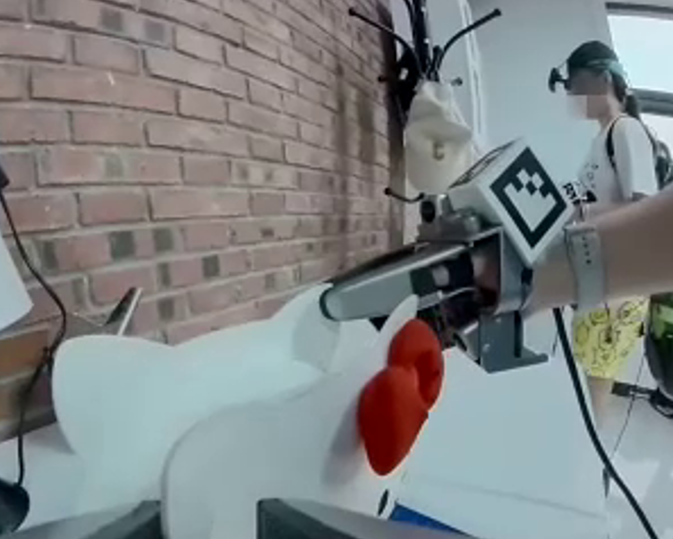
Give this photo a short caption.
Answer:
Hand-held gripper beside a white object
what is distance of the bow at (402, 397) to the camera
Answer:
15.4 cm
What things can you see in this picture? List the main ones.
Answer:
White object with red bow, gripper, marker cube, person, coat rack, brick wall
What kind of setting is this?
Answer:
Indoor room with a brick-patterned wall
Find the depth of the point at (497, 234).
Answer:
24.6 cm
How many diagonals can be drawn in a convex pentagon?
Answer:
A convex pentagon has five diagonals.
